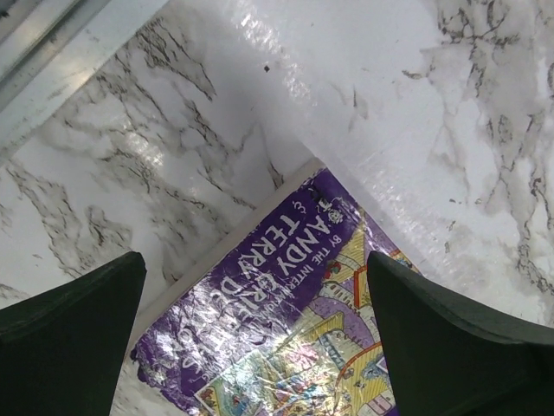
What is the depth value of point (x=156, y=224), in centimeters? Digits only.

18.5

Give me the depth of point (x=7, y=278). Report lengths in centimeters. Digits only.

19.0

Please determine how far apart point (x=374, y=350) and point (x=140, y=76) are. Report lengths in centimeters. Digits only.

17.1

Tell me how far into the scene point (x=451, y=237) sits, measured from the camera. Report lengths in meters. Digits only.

0.198

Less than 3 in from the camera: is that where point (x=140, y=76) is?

nope

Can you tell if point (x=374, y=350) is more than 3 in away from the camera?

yep

